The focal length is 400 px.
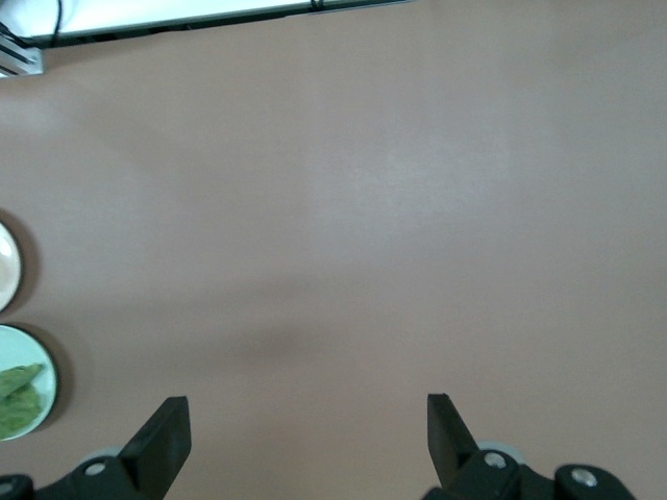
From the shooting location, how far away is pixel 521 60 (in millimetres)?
636

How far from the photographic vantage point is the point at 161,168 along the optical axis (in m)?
0.665

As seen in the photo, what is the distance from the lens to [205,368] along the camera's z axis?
69.0 cm

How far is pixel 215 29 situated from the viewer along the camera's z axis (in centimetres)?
64.5

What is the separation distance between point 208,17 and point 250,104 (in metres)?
0.145

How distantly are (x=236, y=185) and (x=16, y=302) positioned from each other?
434 mm

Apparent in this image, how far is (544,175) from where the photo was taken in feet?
2.133

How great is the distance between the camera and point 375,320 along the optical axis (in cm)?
67.6

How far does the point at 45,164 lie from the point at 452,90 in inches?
26.90

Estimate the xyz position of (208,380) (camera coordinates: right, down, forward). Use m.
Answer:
(-0.219, 0.222, 0.692)

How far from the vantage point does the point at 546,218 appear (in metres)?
0.656

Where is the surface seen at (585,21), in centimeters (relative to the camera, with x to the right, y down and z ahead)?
(39.2, -36.3, 62.9)

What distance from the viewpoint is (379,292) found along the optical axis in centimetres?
67.2

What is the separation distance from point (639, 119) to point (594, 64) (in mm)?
114

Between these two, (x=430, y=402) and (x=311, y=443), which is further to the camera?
(x=311, y=443)

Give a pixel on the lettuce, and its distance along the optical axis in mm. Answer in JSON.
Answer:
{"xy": [16, 394], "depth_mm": 664}

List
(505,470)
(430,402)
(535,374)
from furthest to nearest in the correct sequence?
(535,374), (430,402), (505,470)

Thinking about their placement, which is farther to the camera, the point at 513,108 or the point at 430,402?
the point at 513,108
